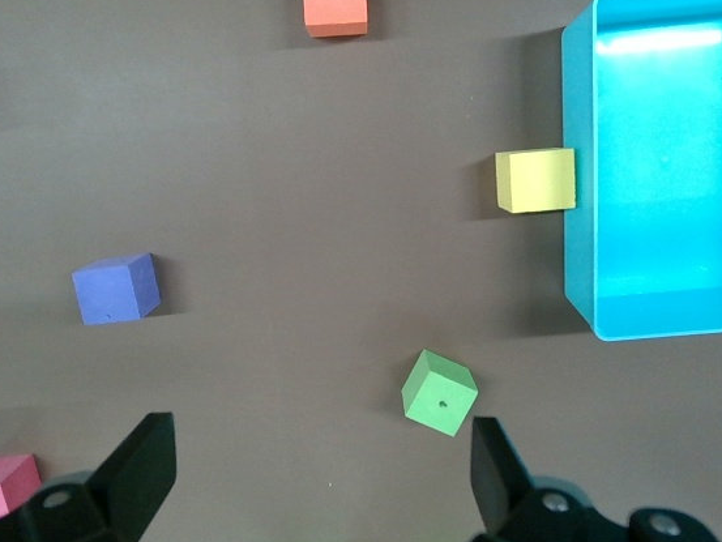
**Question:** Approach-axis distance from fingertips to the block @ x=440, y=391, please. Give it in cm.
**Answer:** 36.4 centimeters

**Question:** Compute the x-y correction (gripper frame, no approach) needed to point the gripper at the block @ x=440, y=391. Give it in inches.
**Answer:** Right by 3.9 inches and down by 5.6 inches

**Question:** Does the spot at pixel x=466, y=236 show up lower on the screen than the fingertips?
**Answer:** No

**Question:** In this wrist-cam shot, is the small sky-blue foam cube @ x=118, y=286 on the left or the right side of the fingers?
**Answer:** Left

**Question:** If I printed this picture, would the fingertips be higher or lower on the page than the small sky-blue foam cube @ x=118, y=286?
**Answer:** Lower

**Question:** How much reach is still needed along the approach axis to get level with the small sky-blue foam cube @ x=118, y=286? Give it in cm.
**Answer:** 36.4 centimeters

